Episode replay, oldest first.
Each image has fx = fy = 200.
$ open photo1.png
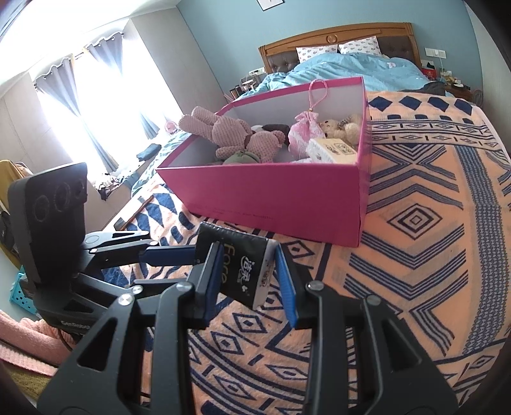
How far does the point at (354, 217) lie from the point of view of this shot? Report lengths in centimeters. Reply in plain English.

The image puts the point at (354, 217) at a depth of 14.8 centimetres.

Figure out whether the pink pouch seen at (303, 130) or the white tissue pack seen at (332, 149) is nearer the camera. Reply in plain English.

The white tissue pack seen at (332, 149) and the pink pouch seen at (303, 130) differ in depth, and the closer of them is the white tissue pack.

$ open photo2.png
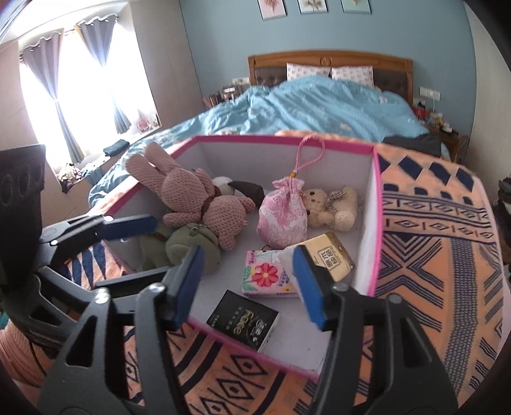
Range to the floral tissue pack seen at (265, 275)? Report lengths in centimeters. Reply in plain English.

Looking through the camera, the floral tissue pack seen at (265, 275) is about 19.6 centimetres away.

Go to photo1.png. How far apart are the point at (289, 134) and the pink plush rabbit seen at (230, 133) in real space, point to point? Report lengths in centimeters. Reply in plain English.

The Euclidean distance from the point at (289, 134) to the pink plush rabbit seen at (230, 133) measures 9.4 centimetres.

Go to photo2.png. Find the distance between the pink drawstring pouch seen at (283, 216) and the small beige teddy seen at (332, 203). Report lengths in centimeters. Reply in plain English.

distance from the pink drawstring pouch seen at (283, 216) to the small beige teddy seen at (332, 203) is roughly 7.2 centimetres

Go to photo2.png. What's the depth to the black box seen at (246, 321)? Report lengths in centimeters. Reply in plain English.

The distance between the camera and the black box seen at (246, 321) comes out to 16.9 centimetres.

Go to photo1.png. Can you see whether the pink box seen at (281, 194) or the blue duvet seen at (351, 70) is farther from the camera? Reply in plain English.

Comparing how far the pink box seen at (281, 194) and the blue duvet seen at (351, 70) are from the camera, the farther is the blue duvet.

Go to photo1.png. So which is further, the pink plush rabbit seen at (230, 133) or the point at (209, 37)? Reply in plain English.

Of the pink plush rabbit seen at (230, 133) and the point at (209, 37), the one with the larger depth is the point at (209, 37).

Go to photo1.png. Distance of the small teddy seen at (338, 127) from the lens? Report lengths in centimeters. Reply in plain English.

The camera is separated from the small teddy seen at (338, 127) by 28.4 centimetres.

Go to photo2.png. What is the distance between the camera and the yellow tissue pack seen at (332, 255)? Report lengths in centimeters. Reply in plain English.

The camera sees the yellow tissue pack seen at (332, 255) at a depth of 18.1 centimetres.

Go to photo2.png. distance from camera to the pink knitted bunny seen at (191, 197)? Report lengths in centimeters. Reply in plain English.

The estimated depth of the pink knitted bunny seen at (191, 197) from the camera is 23.7 centimetres.

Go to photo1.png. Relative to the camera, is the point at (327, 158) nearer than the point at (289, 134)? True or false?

True

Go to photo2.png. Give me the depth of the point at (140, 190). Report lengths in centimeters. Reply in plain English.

The depth at the point at (140, 190) is 25.6 centimetres.

